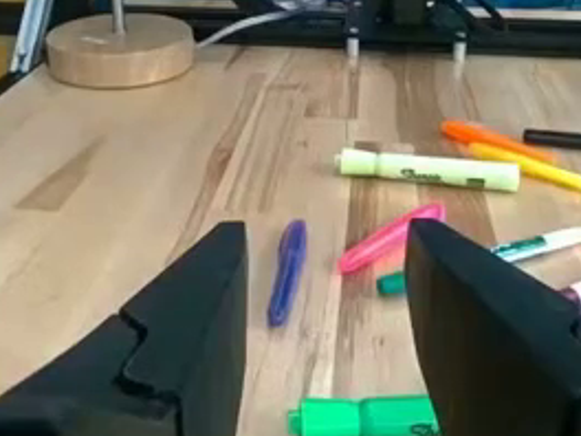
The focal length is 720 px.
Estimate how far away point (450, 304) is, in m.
0.085
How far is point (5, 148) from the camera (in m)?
0.538
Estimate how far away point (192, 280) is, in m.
0.084
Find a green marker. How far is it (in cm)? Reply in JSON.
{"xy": [465, 172], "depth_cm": 47.2}
